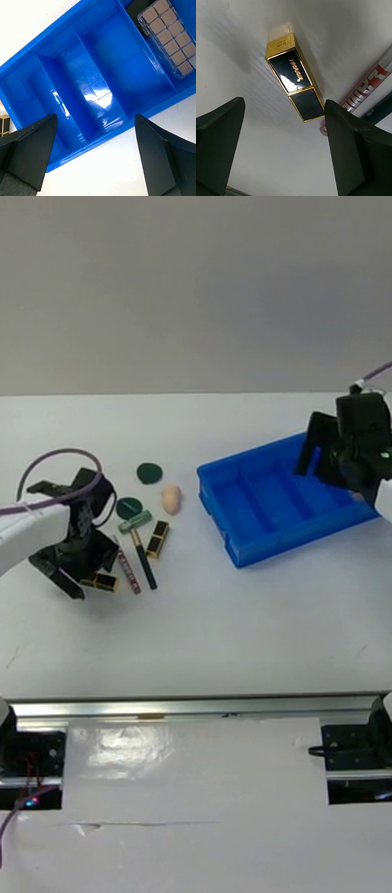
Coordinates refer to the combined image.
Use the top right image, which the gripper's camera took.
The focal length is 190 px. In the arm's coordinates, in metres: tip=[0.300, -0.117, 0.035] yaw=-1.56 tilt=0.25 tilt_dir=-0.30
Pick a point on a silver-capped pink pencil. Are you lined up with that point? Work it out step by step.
Silver-capped pink pencil: pixel (378, 77)
Where the gripper would land: (281, 82)
Error right in the image ≈ 0.077 m
Error up in the image ≈ 0.013 m
Image right, in the arm's axes = (cos(yaw), sin(yaw)) = (cos(-1.56), sin(-1.56)) = (0.011, -1.000)
Image up, in the arm's axes = (-sin(yaw), cos(yaw)) = (1.000, 0.011)
Move = error right × image right + error up × image up = 0.077 × (0.011, -1.000) + 0.013 × (1.000, 0.011) = (0.014, -0.077) m
Goal = tip + move = (0.300, -0.117) + (0.014, -0.077) = (0.314, -0.194) m
Length of the move = √(0.014² + (-0.077)²) = 0.078 m
Lined up (within 0.02 m)? 0.078 ≥ 0.02, so no
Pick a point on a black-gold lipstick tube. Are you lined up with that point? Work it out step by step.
Black-gold lipstick tube: pixel (295, 77)
Where the gripper would land: (281, 82)
Error right in the image ≈ 0.009 m
Error up in the image ≈ 0.022 m
Image right, in the arm's axes = (cos(yaw), sin(yaw)) = (cos(-1.56), sin(-1.56)) = (0.011, -1.000)
Image up, in the arm's axes = (-sin(yaw), cos(yaw)) = (1.000, 0.011)
Move = error right × image right + error up × image up = 0.009 × (0.011, -1.000) + 0.022 × (1.000, 0.011) = (0.022, -0.009) m
Goal = tip + move = (0.300, -0.117) + (0.022, -0.009) = (0.322, -0.126) m
Length of the move = √(0.022² + (-0.009)²) = 0.024 m
Lined up (within 0.02 m)? 0.024 ≥ 0.02, so no
